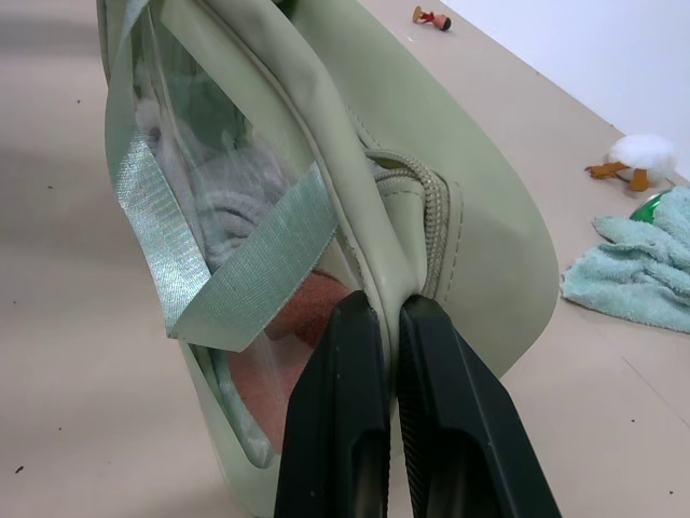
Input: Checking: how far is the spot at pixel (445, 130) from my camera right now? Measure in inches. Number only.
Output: 5
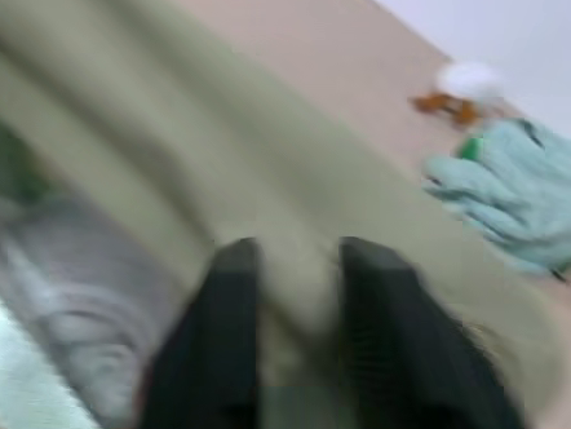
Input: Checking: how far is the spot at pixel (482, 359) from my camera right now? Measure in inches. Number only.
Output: 3
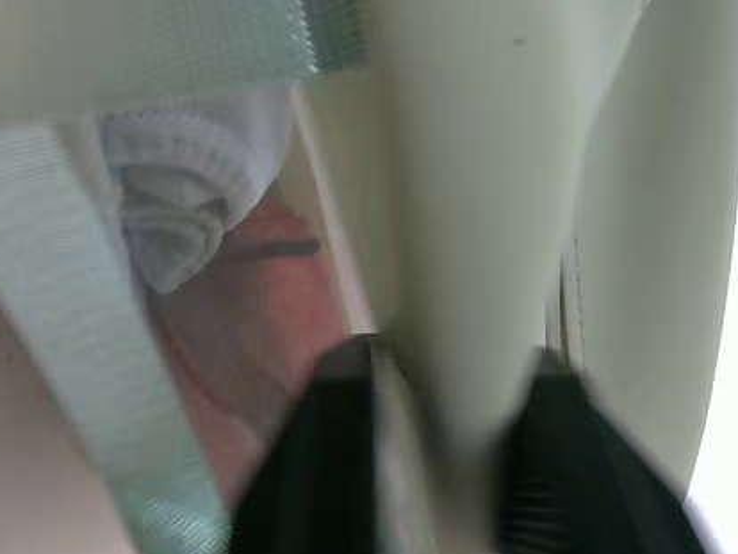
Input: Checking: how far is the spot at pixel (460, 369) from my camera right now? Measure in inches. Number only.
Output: 3
